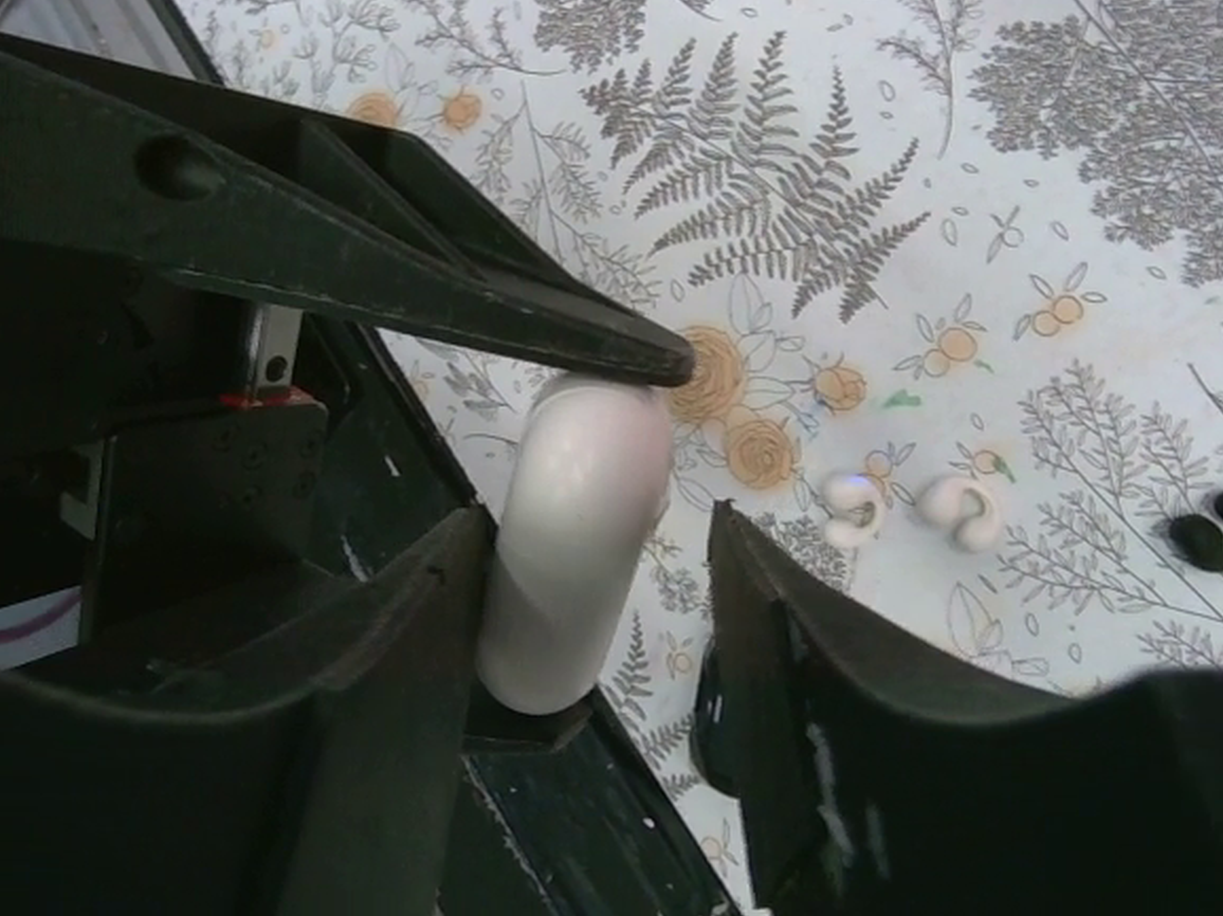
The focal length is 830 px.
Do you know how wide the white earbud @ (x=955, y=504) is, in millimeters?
About 19 mm.
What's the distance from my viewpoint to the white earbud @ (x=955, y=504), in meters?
About 0.292 m.
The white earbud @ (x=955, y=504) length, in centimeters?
About 2.8 cm.
